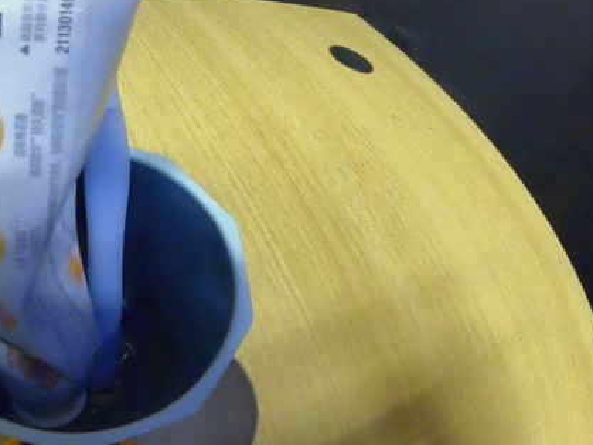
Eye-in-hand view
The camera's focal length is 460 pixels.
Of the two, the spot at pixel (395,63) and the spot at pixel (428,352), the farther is the spot at pixel (395,63).
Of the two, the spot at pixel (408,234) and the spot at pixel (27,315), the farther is the spot at pixel (408,234).
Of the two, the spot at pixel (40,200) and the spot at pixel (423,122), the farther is the spot at pixel (423,122).
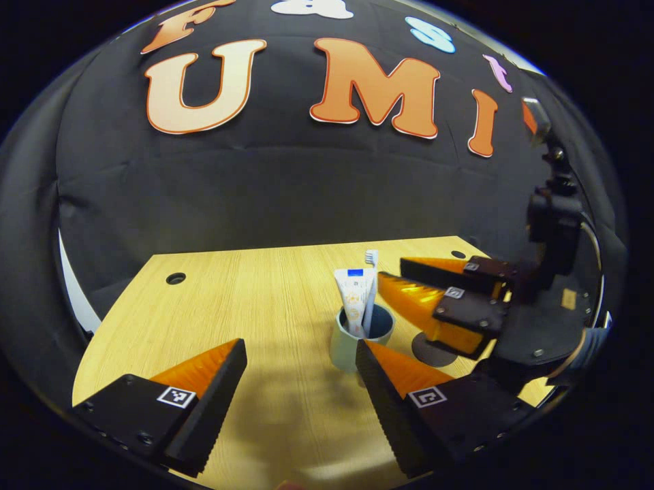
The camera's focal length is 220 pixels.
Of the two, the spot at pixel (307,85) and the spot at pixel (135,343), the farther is the spot at pixel (307,85).
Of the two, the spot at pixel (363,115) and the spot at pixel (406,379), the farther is the spot at pixel (363,115).
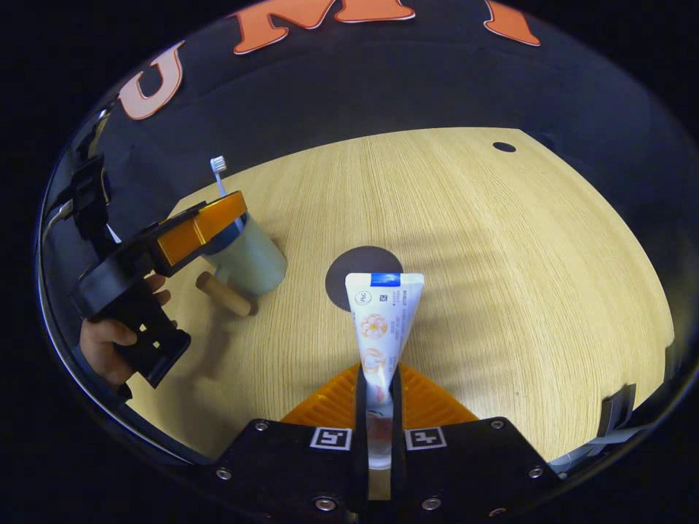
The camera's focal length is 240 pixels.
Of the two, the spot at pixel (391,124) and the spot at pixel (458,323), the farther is the spot at pixel (391,124).
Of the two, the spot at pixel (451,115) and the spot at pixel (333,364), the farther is the spot at pixel (451,115).
